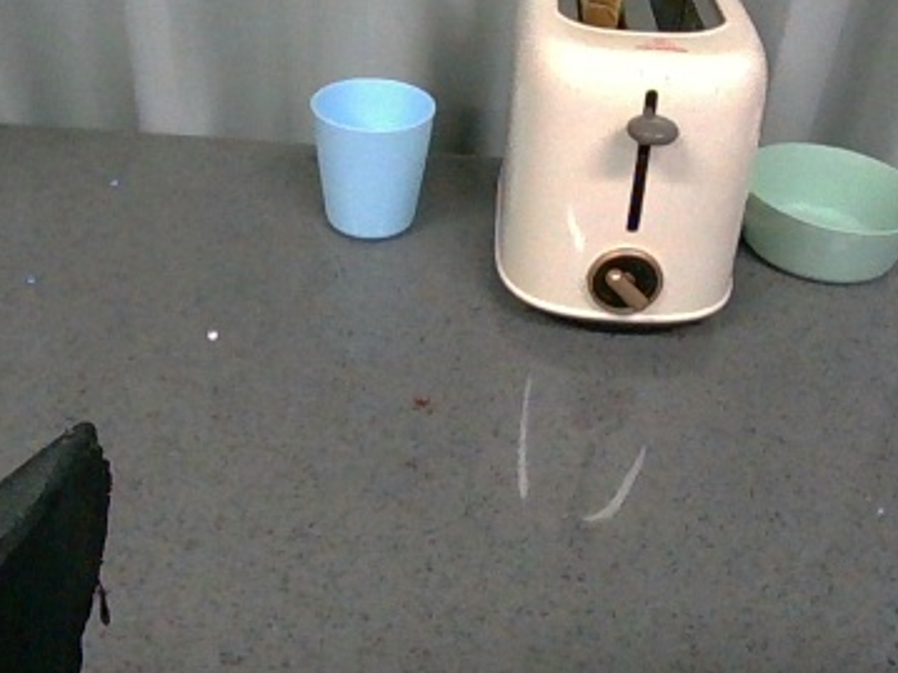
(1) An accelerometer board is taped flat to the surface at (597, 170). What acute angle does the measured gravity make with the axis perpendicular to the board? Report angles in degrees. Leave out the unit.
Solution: 87
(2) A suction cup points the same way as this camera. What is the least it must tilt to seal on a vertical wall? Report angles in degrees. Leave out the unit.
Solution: 35
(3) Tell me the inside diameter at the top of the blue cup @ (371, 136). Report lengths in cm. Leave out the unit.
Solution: 7.4
